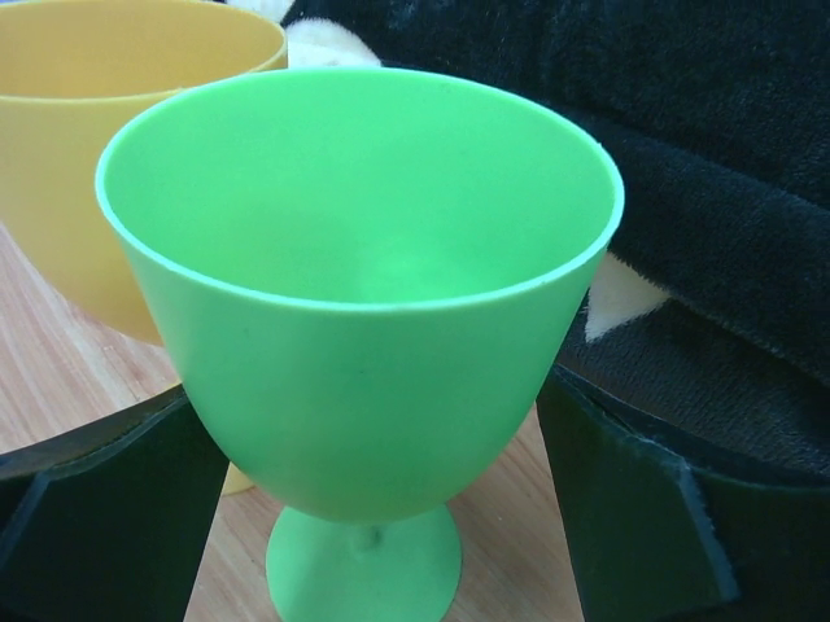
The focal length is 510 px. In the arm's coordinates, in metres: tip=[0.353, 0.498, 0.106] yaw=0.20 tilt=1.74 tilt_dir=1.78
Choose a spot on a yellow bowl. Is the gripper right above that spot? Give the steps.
Yellow bowl: pixel (84, 64)
Spot straight below the gripper: (389, 374)
Error right in the image ≈ -0.097 m
Error up in the image ≈ 0.062 m
Image right, in the arm's axes = (cos(yaw), sin(yaw)) = (cos(0.20), sin(0.20)) = (0.980, 0.199)
Image up, in the arm's axes = (-sin(yaw), cos(yaw)) = (-0.199, 0.980)
Move = error right × image right + error up × image up = -0.097 × (0.980, 0.199) + 0.062 × (-0.199, 0.980) = (-0.107, 0.041) m
Target = tip + move = (0.353, 0.498) + (-0.107, 0.041) = (0.246, 0.539) m
Distance to move = √((-0.107)² + 0.041²) = 0.115 m
Lined up (within 0.02 m)? 0.115 ≥ 0.02, so no
